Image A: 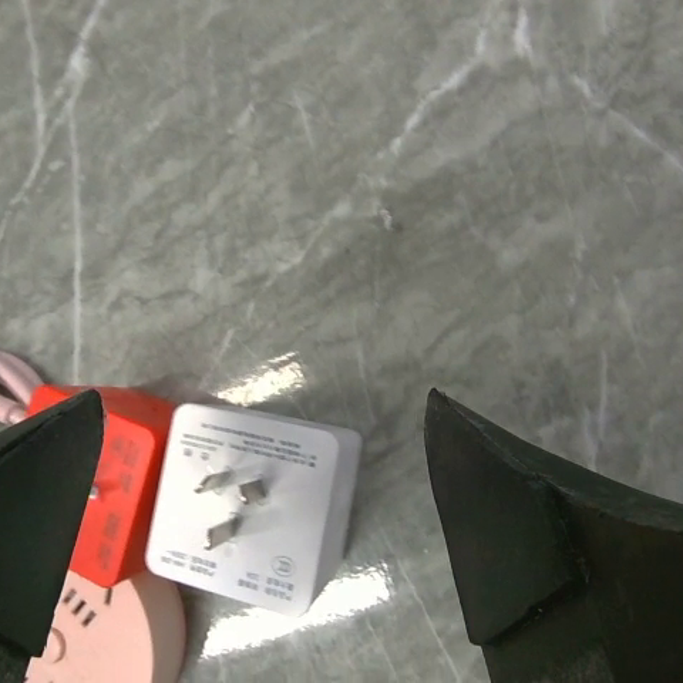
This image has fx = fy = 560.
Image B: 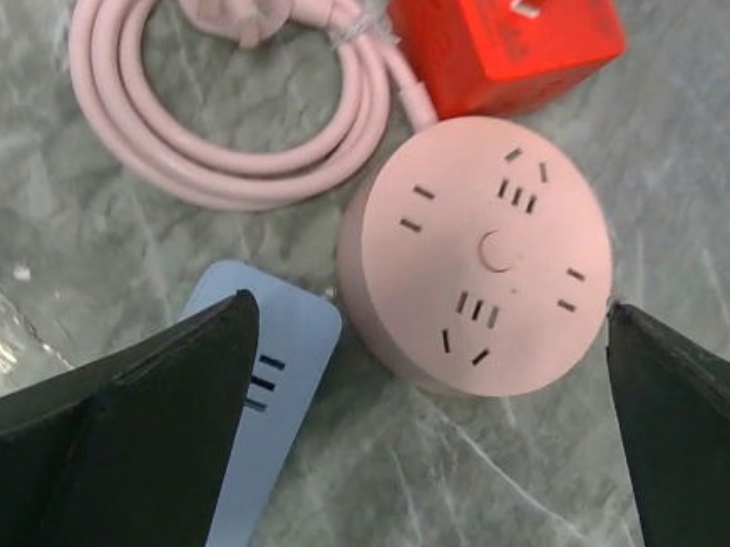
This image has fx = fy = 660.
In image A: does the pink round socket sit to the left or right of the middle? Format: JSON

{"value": "left"}

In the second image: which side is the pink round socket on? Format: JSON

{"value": "right"}

